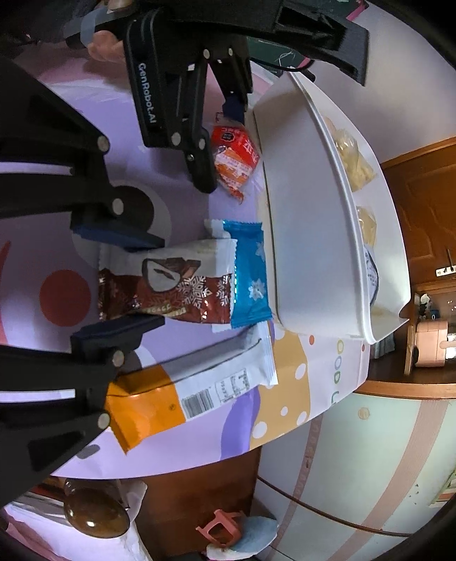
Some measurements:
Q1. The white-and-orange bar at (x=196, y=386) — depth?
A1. 4.5 in

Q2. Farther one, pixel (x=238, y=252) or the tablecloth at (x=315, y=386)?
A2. the tablecloth at (x=315, y=386)

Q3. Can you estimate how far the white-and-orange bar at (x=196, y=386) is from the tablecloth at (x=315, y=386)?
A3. 6.4 in

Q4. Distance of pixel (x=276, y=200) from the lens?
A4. 7.1 in

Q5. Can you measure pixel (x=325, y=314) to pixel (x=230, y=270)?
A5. 2.9 in

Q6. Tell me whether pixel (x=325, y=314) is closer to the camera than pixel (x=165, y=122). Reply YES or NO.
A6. NO

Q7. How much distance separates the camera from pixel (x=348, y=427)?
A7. 22.1 in

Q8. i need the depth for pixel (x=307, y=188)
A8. 5.8 in

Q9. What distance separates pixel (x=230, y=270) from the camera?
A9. 5.2 in

